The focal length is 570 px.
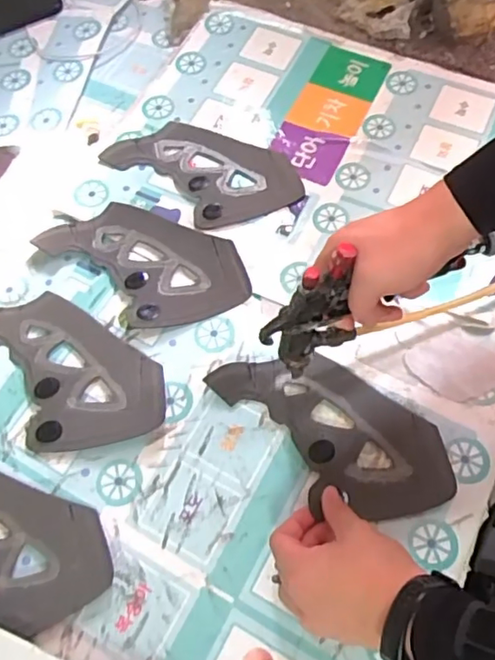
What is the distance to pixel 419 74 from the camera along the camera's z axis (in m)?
0.708

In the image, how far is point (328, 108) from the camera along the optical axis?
695 mm

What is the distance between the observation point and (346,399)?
1.758 feet

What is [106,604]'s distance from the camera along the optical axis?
1.576 feet

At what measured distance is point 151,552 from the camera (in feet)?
1.624

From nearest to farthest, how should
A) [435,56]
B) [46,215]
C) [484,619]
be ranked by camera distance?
[484,619]
[46,215]
[435,56]

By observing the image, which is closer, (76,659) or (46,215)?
(76,659)

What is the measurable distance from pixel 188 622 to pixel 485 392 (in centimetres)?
32.8

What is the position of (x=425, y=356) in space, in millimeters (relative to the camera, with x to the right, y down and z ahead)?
(172, 25, 547)

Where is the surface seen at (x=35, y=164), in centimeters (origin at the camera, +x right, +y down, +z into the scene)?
(-25.1, -19.6, 68.1)

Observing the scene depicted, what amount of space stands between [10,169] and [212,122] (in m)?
0.244

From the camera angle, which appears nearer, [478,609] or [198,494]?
[478,609]

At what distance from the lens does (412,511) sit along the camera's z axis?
1.606ft

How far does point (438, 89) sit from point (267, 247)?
0.315 m

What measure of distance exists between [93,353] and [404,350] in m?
0.305

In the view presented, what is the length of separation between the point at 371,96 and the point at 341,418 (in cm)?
42.2

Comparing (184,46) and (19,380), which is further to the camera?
(184,46)

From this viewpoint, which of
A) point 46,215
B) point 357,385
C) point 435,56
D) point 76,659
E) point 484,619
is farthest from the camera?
point 435,56

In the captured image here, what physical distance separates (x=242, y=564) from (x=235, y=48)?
629 millimetres

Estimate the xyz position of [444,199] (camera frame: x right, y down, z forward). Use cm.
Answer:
(13.2, -8.8, 37.8)

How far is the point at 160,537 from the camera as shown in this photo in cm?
50.0

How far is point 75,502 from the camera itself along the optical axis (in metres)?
0.516

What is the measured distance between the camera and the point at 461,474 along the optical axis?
1.639ft
